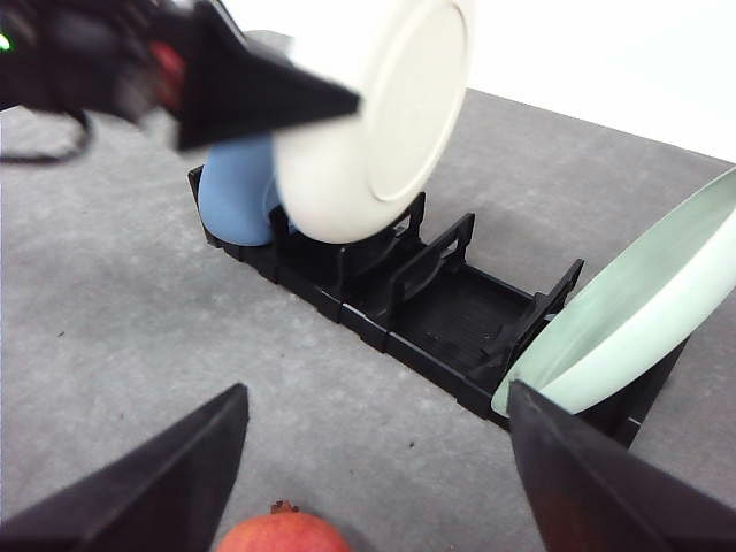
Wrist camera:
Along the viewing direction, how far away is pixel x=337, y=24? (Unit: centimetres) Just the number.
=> 23.0
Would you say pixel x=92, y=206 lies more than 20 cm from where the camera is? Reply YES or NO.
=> YES
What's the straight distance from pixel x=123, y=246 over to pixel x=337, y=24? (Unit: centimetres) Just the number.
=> 37.7
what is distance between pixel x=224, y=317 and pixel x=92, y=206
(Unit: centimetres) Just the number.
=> 24.8
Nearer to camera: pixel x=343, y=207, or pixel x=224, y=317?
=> pixel x=343, y=207
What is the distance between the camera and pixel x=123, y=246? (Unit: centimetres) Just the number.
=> 51.5
